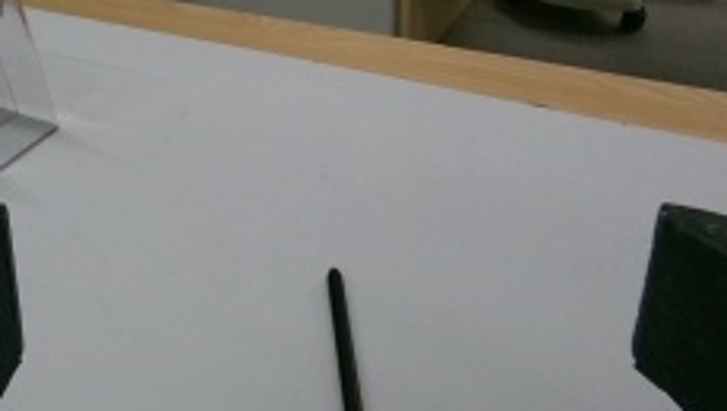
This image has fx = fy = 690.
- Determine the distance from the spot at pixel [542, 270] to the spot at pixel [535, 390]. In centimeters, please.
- about 6.7 centimeters
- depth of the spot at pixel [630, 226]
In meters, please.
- about 0.351 meters
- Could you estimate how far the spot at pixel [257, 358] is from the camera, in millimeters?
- about 285 millimeters
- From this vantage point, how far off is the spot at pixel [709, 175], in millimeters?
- about 381 millimeters
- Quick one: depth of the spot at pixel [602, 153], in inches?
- about 15.6 inches
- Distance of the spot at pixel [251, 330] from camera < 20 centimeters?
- no
